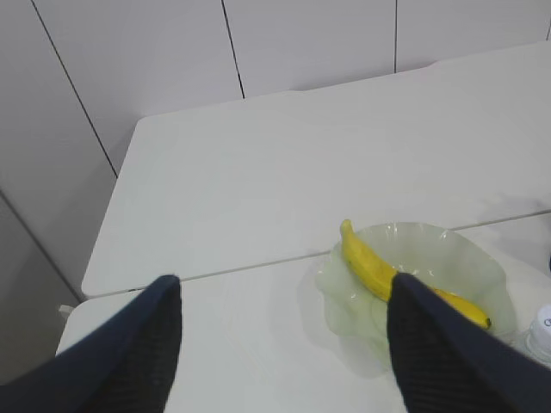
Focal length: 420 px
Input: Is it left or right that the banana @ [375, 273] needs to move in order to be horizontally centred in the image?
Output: left
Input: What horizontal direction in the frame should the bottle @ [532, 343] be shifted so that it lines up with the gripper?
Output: left
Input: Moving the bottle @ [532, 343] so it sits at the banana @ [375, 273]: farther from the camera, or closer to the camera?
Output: farther
